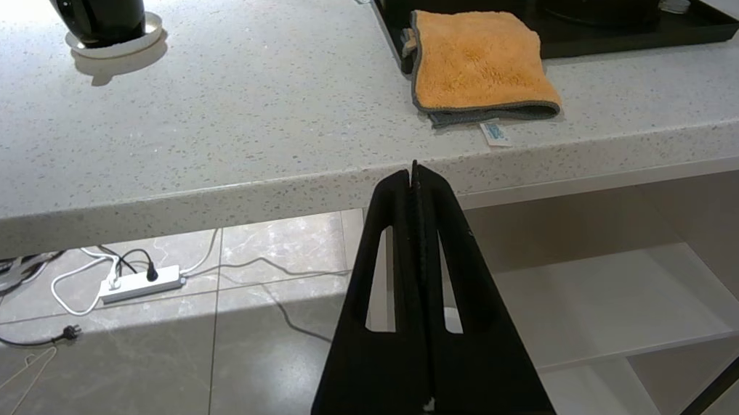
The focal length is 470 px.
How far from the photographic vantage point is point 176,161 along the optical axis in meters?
0.354

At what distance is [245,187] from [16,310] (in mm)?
1312

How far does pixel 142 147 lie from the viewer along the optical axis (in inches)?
14.45

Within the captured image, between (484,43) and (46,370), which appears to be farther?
(46,370)

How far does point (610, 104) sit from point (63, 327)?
53.77 inches

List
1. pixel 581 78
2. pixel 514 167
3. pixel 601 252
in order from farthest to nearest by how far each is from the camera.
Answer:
1. pixel 601 252
2. pixel 581 78
3. pixel 514 167

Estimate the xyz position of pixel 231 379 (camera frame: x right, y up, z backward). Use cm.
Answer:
(-32.8, -41.1, -112.0)

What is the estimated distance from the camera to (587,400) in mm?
924

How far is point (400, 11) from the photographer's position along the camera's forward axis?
1.647 ft

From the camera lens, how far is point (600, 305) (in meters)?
0.694

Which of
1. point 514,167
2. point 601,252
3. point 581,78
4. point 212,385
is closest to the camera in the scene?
point 514,167

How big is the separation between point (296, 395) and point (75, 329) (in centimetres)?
62.1

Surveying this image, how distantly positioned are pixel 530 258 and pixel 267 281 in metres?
0.786

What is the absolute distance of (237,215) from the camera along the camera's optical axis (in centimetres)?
34.3

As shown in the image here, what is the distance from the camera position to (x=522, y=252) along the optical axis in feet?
2.503

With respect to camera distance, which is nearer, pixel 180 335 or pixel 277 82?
pixel 277 82

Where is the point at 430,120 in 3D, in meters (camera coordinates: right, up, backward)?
(0.050, 0.070, -0.384)

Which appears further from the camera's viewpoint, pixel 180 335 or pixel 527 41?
pixel 180 335

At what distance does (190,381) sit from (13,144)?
0.887m

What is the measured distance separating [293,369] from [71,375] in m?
0.541

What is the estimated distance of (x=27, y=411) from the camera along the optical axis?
3.566ft

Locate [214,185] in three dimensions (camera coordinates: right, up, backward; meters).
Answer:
(-0.109, 0.015, -0.331)

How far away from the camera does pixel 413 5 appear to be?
50.2cm
